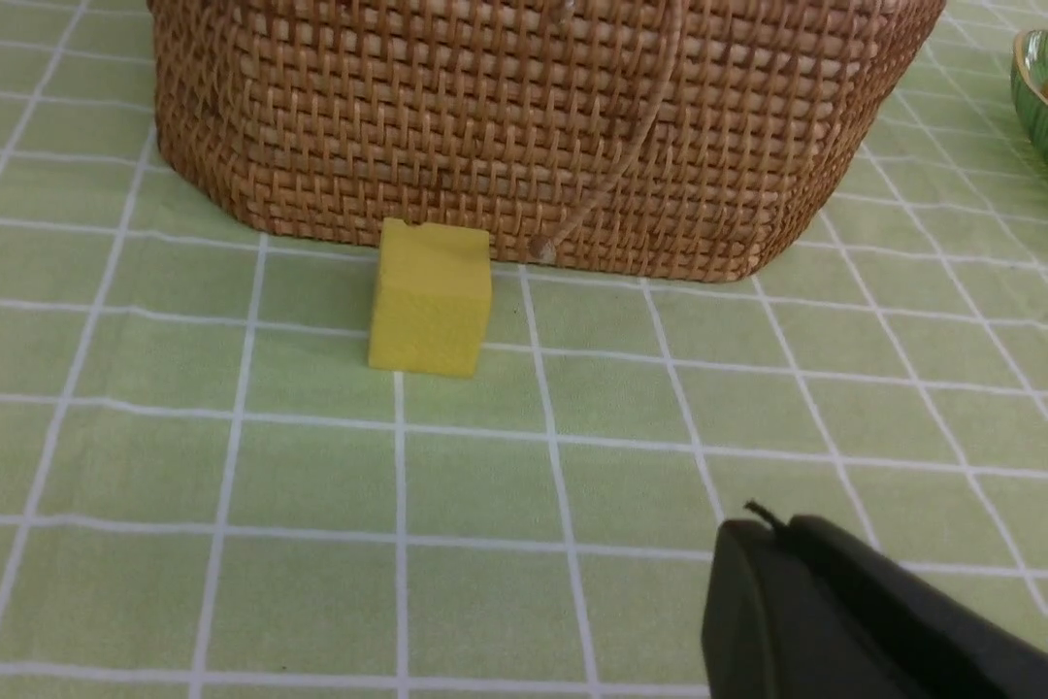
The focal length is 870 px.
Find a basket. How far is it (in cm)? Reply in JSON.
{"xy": [627, 132], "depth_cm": 28.8}
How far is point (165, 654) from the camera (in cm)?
19.7
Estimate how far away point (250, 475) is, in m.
0.236
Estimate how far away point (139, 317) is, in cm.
27.1
